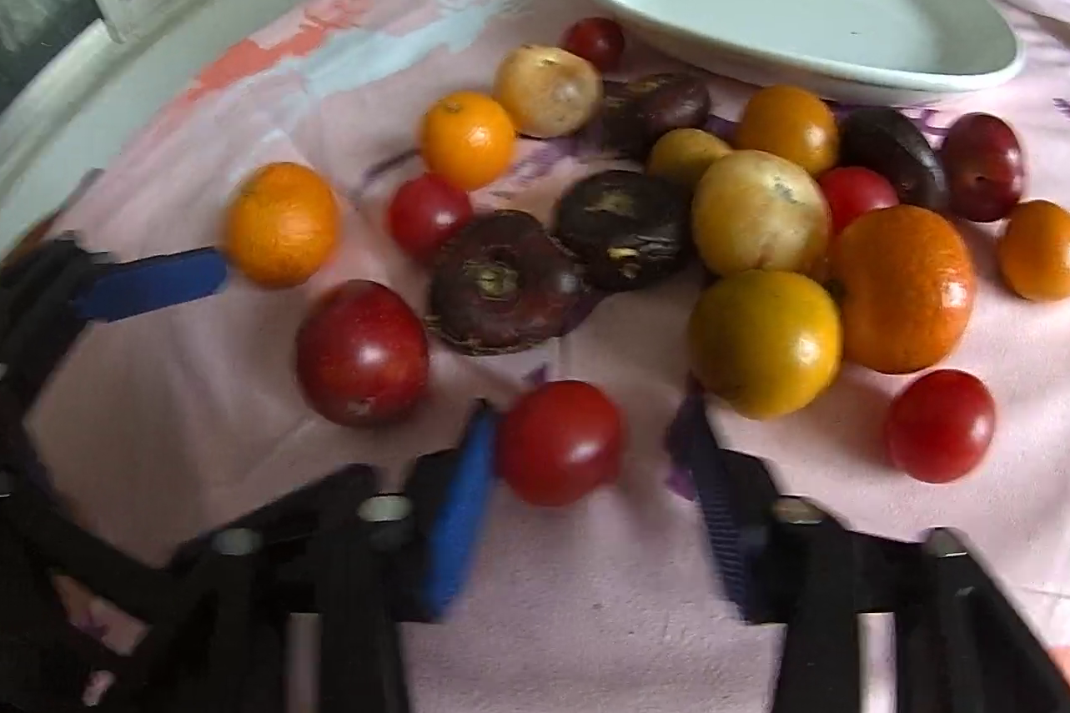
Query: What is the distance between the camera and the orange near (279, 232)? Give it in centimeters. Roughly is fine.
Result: 15 cm
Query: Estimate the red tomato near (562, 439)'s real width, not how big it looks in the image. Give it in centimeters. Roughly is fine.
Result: 3 cm
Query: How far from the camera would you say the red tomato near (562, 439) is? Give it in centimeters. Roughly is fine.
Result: 11 cm
